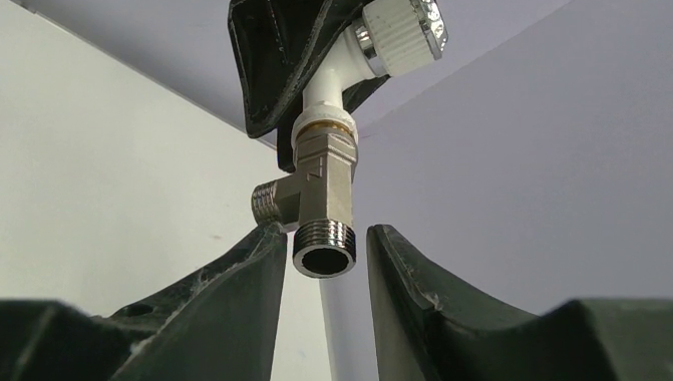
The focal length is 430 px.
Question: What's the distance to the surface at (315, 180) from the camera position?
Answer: 157 mm

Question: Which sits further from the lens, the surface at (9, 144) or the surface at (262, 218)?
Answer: The surface at (9, 144)

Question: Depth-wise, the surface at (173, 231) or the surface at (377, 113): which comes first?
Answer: The surface at (173, 231)

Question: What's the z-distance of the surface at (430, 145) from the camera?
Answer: 884 mm

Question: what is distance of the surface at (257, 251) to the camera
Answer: 111 mm

